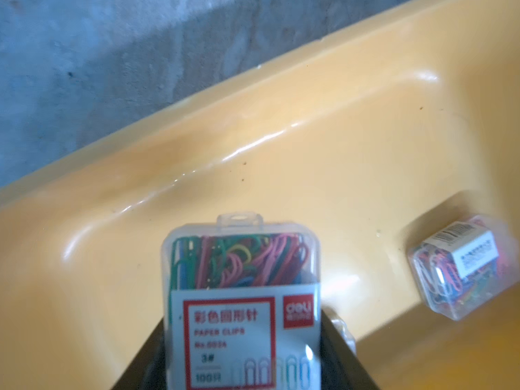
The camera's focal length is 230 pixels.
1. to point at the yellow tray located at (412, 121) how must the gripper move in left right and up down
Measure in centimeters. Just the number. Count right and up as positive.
[13.5, 4.8]
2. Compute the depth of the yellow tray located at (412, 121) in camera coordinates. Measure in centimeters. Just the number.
18.5
